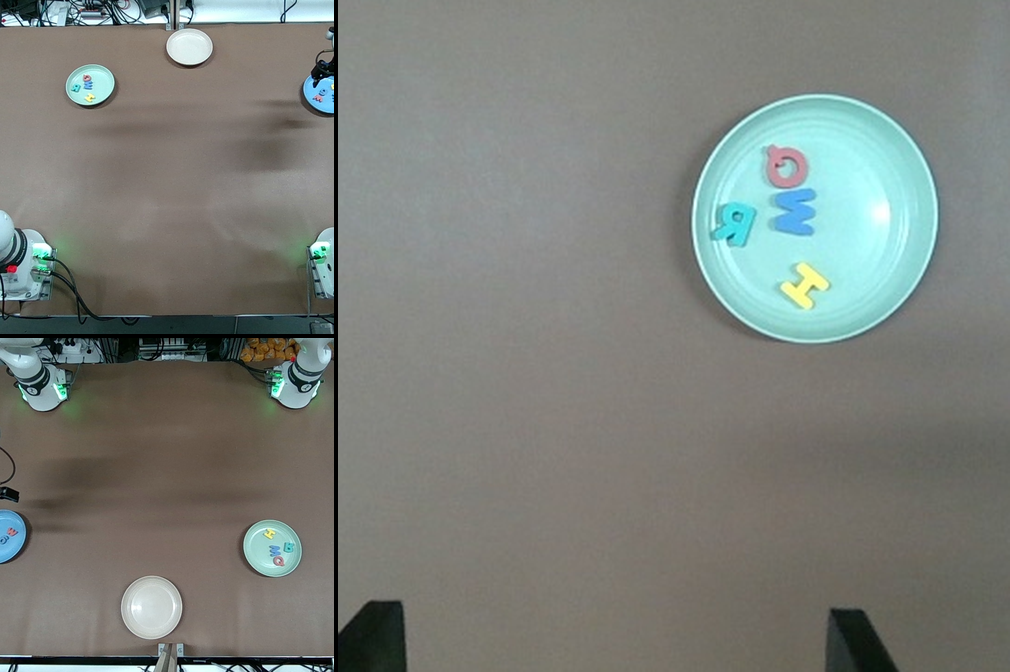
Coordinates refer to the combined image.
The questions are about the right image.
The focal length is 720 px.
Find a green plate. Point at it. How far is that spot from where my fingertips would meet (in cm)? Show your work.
Where the fingertips would meet: pixel (617, 643), depth ~ 16.4 cm
Green plate: pixel (879, 199), depth ~ 59.9 cm
Ahead = object depth - fingertip depth = 59.9 - 16.4 = 43.5 cm
Right of the fingertips ~ 19.2 cm
Down from the fingertips ~ -20.7 cm
Straight-line distance = sqrt(ahead**2 + right**2 + down**2) = sqrt(43.5**2 + 19.2**2 + (-20.7)**2) = 51.9 cm
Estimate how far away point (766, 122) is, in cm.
58.2
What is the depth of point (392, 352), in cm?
63.8
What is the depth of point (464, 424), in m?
0.647
